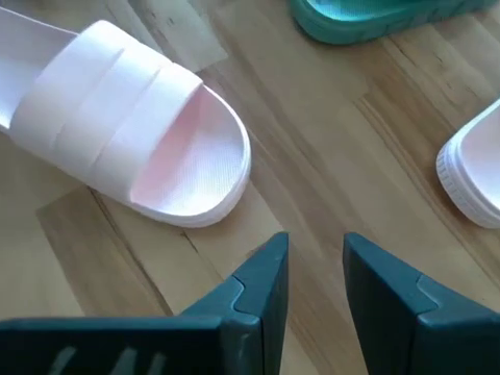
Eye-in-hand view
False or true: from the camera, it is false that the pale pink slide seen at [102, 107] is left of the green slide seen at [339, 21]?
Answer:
false
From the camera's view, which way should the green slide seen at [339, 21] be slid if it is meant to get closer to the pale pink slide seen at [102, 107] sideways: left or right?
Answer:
left
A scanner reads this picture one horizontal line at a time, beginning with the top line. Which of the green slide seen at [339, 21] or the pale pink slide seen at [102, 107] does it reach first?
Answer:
the green slide
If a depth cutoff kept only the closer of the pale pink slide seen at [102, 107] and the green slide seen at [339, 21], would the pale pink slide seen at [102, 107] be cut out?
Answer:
no
